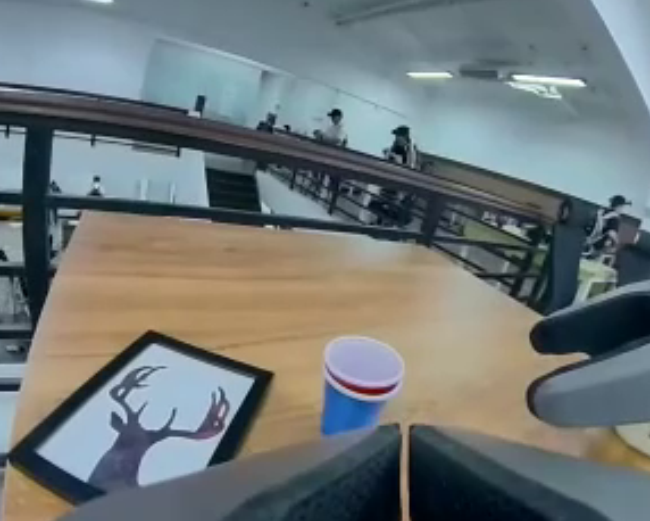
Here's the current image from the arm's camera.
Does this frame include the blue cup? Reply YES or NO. YES.
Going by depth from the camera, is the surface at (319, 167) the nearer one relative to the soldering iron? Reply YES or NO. I can't find the soldering iron in this picture.
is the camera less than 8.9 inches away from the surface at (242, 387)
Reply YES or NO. NO.
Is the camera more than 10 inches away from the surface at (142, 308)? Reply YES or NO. YES.
